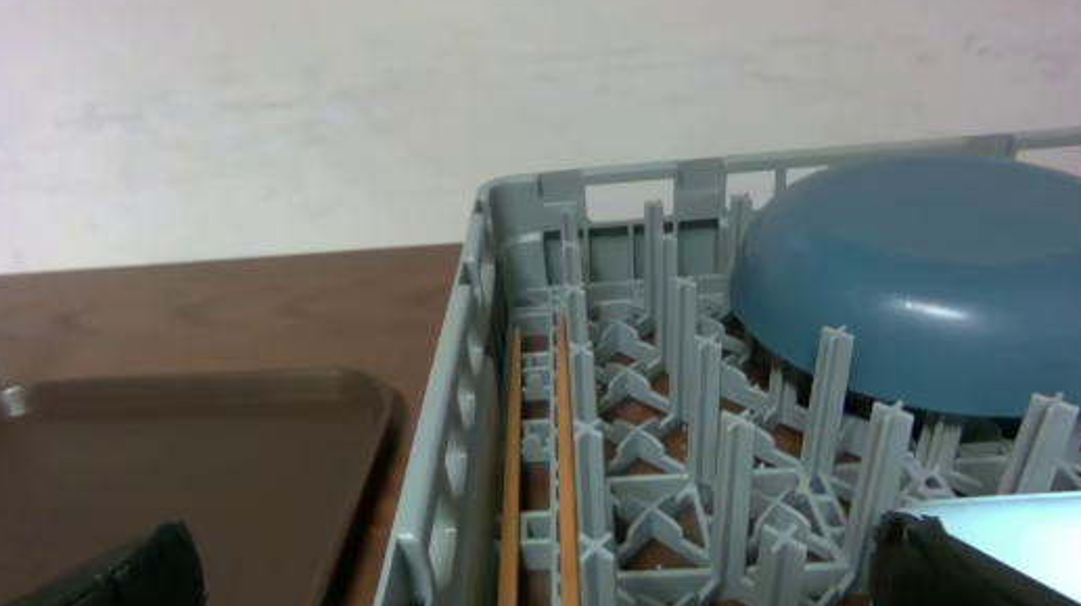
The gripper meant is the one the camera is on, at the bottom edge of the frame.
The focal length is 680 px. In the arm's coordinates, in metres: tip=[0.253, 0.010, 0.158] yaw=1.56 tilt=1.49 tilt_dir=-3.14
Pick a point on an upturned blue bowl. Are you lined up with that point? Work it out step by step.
Upturned blue bowl: at (954, 281)
Spot straight below the gripper: below the image
Offset right in the image ≈ 0.173 m
Offset up in the image ≈ 0.194 m
Image right, in the arm's axes = (cos(yaw), sin(yaw)) = (cos(1.56), sin(1.56)) = (0.011, 1.000)
Image up, in the arm's axes = (-sin(yaw), cos(yaw)) = (-1.000, 0.011)
Move = offset right × image right + offset up × image up = 0.173 × (0.011, 1.000) + 0.194 × (-1.000, 0.011) = (-0.192, 0.175) m
New position = tip + move = (0.253, 0.010) + (-0.192, 0.175) = (0.061, 0.185) m
Length of the move = √((-0.192)² + 0.175²) = 0.260 m
Lined up (within 0.02 m)? 0.260 ≥ 0.02, so no
